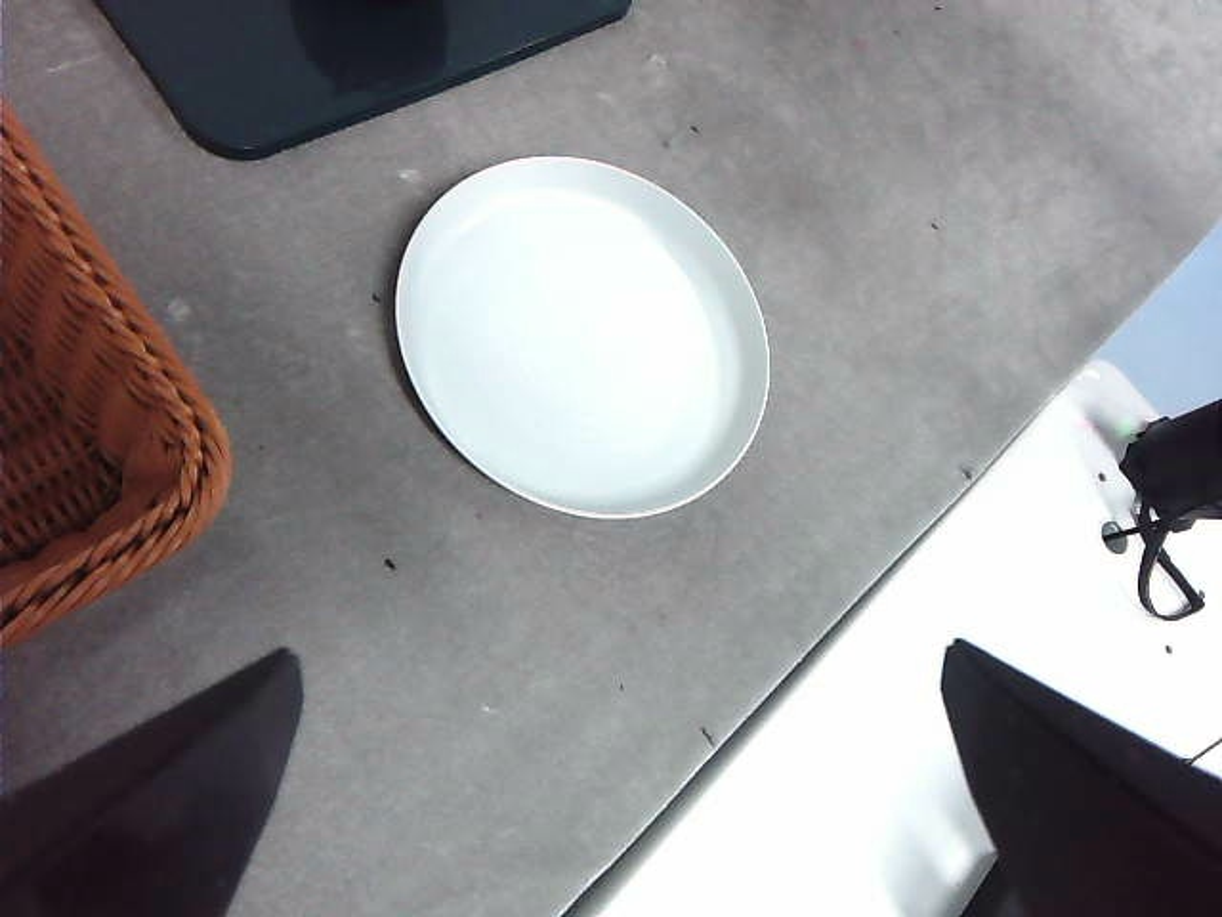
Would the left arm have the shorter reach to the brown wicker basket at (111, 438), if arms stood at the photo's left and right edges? yes
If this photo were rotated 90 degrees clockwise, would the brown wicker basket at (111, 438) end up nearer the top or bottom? top
